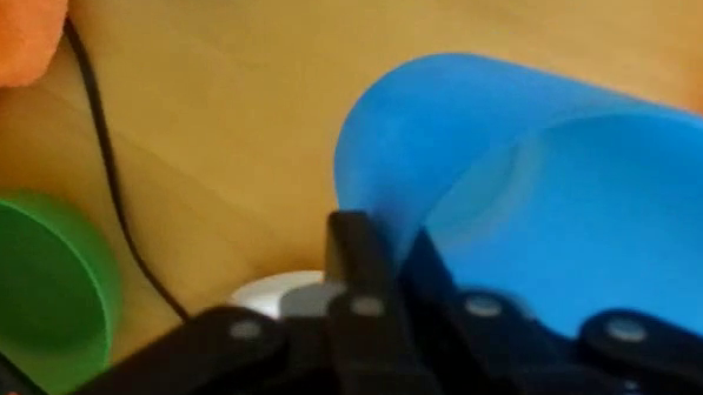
Which one's nearer, the surface at x=685, y=202 or the surface at x=258, y=349?
Answer:
the surface at x=258, y=349
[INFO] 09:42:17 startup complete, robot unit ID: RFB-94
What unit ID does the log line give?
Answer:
RFB-94
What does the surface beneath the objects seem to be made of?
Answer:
It seems to be made of light-coloured wood.
Determine whether the surface at x=30, y=328 or the blue cup @ x=579, y=187 is closer to the camera.
Answer:
the blue cup @ x=579, y=187
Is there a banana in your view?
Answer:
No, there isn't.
So how far is the surface at x=30, y=328 from the blue cup @ x=579, y=187? Round it.
Answer:
~33 centimetres
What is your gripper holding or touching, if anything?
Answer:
The rim of a blue cup.
